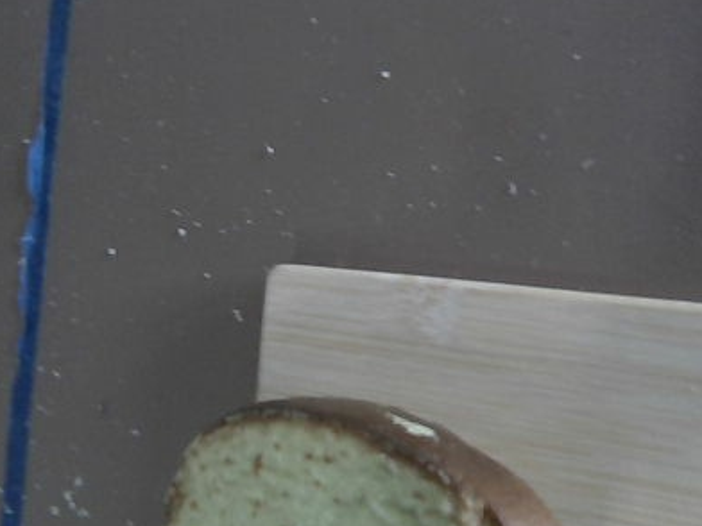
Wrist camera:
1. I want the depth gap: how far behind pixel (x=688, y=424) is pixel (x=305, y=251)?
About 7.1 cm further away.
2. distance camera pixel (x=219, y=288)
Close to 26.8 cm.
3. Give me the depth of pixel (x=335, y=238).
It's about 24.8 cm away.
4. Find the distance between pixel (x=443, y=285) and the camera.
21.4 cm.
